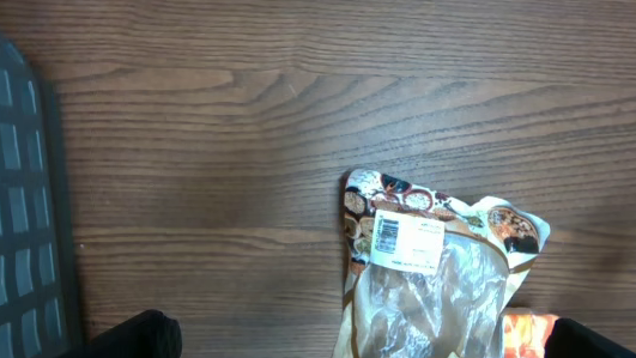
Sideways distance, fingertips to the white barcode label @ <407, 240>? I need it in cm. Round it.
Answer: 3 centimetres right
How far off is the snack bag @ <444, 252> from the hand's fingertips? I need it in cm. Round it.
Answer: approx. 19 centimetres
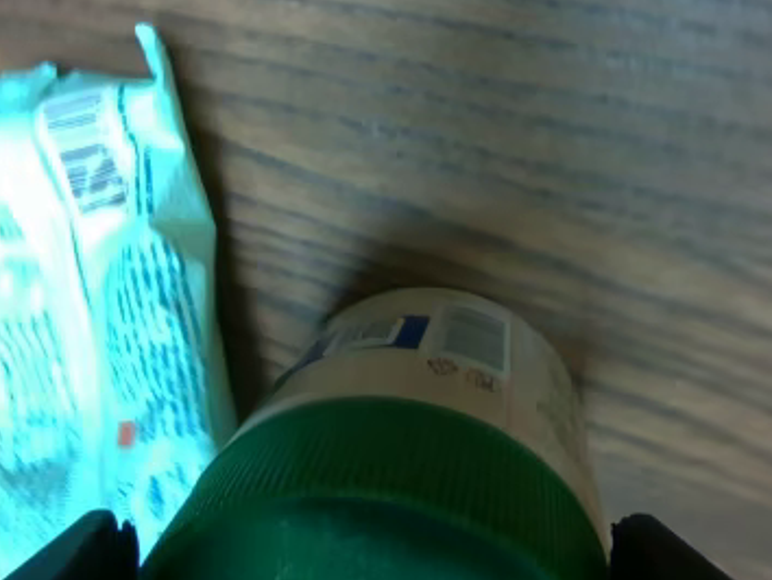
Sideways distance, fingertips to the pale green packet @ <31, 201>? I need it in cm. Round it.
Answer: 7 centimetres left
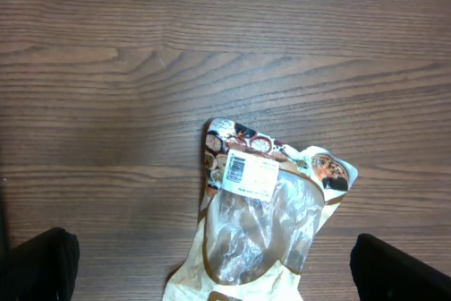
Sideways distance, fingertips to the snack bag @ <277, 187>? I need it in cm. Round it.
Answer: 6 centimetres right
